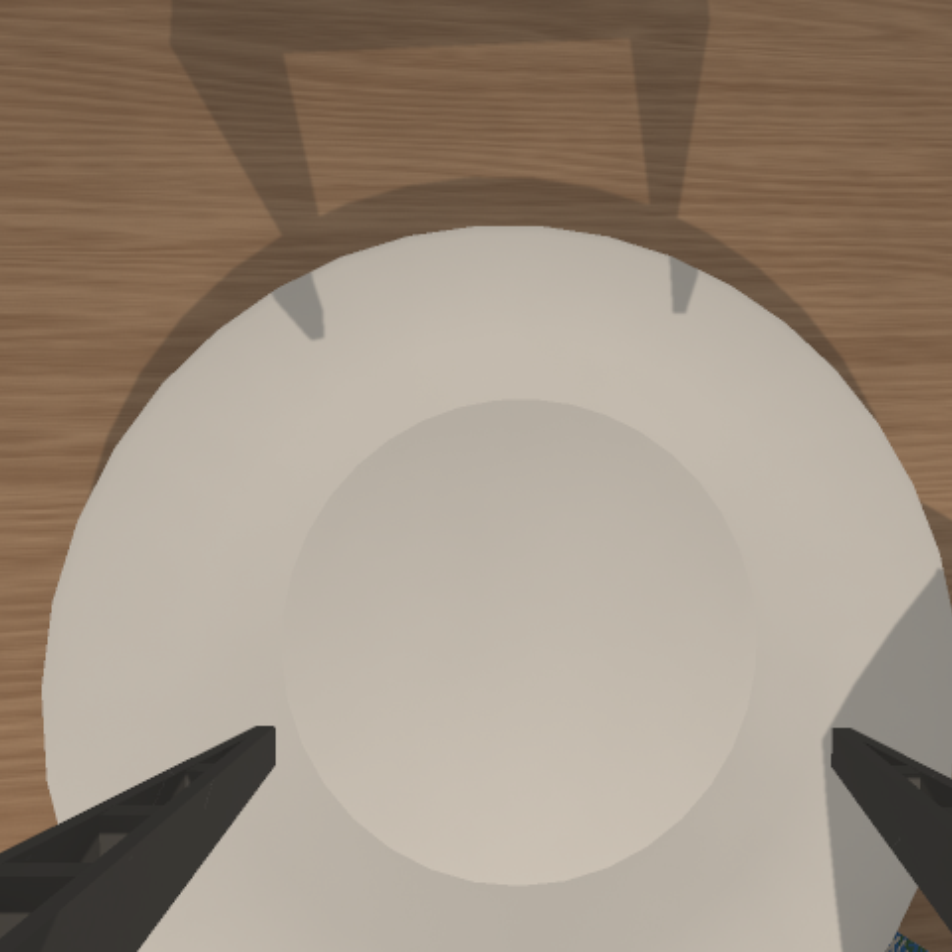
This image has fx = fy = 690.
Q: What direction, left or right, puts the gripper in line with the plate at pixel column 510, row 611? Answer in JSON.
A: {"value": "left"}
Q: Do you know how far the fingertips are from the spot at pixel column 473, row 306, in inches? Answer in JSON.
A: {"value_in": 5.8}
Q: Hey, is the hand aimed at the spot at pixel column 524, row 350 to within about 1.9 inches? Answer in JSON.
A: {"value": false}
